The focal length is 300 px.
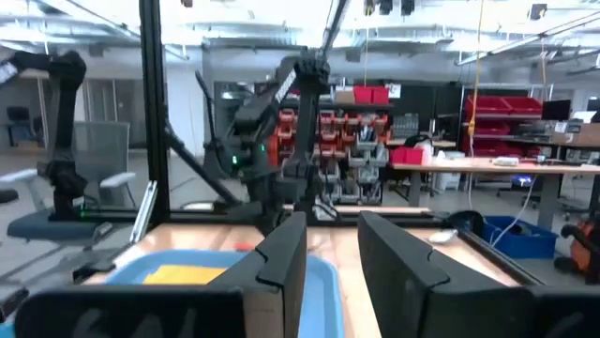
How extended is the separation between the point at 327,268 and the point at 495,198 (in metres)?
3.979

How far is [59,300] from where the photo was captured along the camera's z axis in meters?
0.035

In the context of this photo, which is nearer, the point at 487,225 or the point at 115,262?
the point at 115,262

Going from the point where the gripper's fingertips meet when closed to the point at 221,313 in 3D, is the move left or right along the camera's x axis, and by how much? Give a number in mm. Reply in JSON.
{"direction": "left", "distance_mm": 20}

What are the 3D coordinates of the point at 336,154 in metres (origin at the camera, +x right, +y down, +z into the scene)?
(0.264, -0.120, 2.290)

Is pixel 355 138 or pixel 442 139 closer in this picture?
pixel 355 138

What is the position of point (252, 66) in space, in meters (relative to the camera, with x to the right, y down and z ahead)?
(-0.819, -1.752, 5.075)

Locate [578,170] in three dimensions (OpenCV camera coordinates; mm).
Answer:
(2044, 1, 2193)

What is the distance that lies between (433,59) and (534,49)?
157.5 cm

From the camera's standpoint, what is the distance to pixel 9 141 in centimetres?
446.8

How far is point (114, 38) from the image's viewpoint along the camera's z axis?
188.02 inches

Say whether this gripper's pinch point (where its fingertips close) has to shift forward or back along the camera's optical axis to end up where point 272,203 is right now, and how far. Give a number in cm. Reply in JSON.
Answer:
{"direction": "forward", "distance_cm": 44.6}

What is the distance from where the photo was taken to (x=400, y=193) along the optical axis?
3750mm

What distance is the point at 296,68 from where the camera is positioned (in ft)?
2.191

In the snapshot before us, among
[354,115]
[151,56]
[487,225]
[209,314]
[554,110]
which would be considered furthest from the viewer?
[554,110]

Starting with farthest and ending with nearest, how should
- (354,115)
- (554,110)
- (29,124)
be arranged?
(29,124)
(554,110)
(354,115)

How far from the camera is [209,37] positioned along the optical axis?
15.890 feet

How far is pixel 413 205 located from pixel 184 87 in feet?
13.590

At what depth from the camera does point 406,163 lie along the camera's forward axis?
228.1 centimetres

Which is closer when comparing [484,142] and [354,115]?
[354,115]

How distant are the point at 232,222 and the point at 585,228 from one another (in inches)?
98.78

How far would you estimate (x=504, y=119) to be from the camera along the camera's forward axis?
370.9 centimetres

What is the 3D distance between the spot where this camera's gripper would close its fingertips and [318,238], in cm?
57.7

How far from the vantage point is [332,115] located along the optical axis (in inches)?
89.74

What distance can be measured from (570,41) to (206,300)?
20.622 feet

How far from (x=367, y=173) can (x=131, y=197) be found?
1611 millimetres

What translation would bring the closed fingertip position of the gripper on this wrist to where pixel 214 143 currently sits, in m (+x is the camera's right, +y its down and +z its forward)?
(-0.157, -0.064, 0.399)
